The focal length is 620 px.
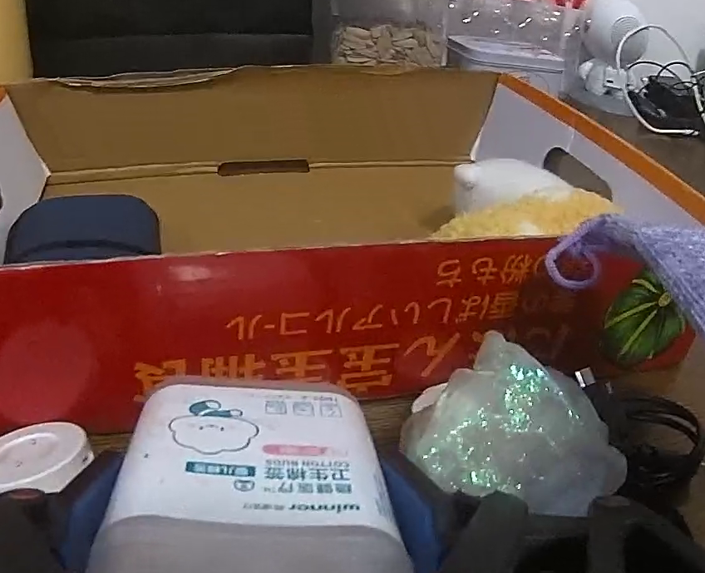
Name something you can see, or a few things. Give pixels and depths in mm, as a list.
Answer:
- yellow-white plush (515, 205): 252 mm
- white cotton-bud box (249, 488): 117 mm
- glittery bag (507, 430): 143 mm
- dark blue case (83, 239): 240 mm
- red cardboard box (258, 338): 184 mm

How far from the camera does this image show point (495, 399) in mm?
148

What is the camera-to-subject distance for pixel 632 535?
0.087 meters

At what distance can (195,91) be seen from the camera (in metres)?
0.354

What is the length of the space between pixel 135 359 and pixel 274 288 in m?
0.048

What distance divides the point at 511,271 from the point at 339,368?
0.210 feet

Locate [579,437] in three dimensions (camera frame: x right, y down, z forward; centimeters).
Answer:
(5.8, 3.6, 14.5)

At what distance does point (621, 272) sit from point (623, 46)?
0.507 meters

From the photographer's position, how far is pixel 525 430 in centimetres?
14.3

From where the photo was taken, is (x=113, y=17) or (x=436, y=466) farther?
(x=113, y=17)

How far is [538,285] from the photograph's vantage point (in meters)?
0.203

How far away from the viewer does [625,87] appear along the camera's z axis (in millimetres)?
669

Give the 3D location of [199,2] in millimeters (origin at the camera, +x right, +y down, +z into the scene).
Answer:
(-122, -242, 477)

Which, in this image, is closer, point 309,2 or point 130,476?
point 130,476

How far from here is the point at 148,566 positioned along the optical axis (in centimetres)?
9.8

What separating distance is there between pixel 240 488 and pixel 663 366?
0.703 feet

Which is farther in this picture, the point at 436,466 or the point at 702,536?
the point at 702,536

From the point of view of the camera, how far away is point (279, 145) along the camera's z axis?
388 mm
